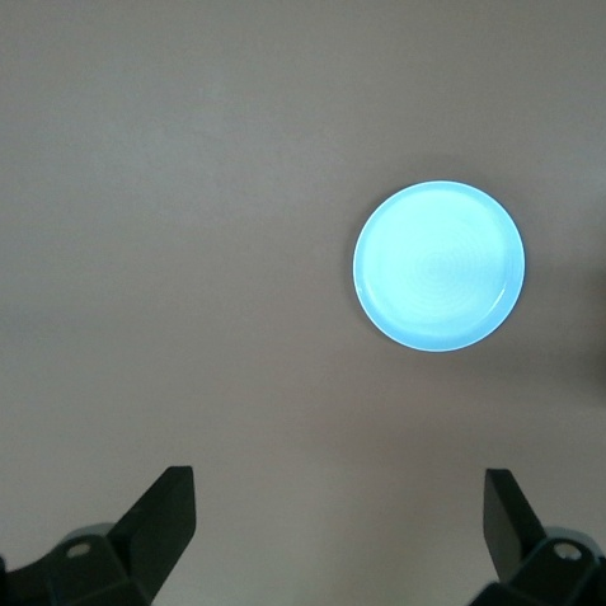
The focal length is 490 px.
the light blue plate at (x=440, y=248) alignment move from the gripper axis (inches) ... right 3, then up 4
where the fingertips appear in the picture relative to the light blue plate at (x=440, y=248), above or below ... below
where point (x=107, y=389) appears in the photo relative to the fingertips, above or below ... above
